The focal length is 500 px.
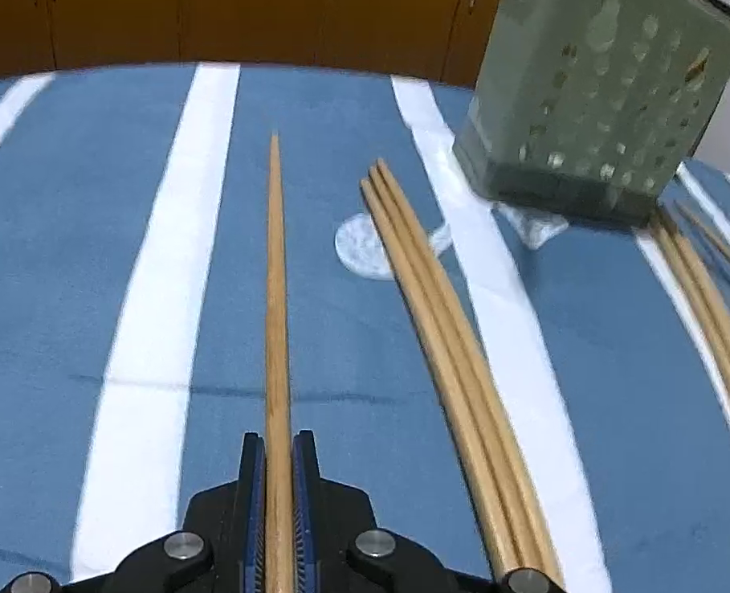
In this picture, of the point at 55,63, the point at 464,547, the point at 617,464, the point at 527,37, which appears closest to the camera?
the point at 464,547

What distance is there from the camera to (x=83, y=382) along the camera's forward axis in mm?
140

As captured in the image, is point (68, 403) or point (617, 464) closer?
point (68, 403)

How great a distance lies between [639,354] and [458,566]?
13.7 cm

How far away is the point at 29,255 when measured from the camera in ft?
0.556

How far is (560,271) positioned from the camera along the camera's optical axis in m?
0.231

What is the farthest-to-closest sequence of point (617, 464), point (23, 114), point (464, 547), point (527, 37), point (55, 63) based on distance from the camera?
point (55, 63)
point (23, 114)
point (527, 37)
point (617, 464)
point (464, 547)

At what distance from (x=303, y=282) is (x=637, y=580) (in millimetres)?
169

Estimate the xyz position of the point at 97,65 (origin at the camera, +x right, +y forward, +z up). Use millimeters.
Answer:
(-748, 1183, 696)

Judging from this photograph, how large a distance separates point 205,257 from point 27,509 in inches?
4.57

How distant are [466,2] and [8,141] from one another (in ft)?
4.483

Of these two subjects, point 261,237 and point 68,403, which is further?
point 261,237

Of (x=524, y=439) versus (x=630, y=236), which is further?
(x=630, y=236)

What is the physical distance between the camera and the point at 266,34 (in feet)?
4.059

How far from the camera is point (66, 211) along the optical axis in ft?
0.624

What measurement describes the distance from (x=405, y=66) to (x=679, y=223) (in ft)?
4.075

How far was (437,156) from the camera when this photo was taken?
0.279 metres

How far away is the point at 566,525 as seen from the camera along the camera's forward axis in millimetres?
143

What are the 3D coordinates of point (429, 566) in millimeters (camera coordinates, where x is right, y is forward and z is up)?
(12, 72, -44)

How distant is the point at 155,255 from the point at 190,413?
0.238 ft

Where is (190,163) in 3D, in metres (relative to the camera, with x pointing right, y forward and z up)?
(-0.084, 0.229, 0.067)

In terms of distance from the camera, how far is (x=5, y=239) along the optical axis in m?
0.172

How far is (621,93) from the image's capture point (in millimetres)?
212
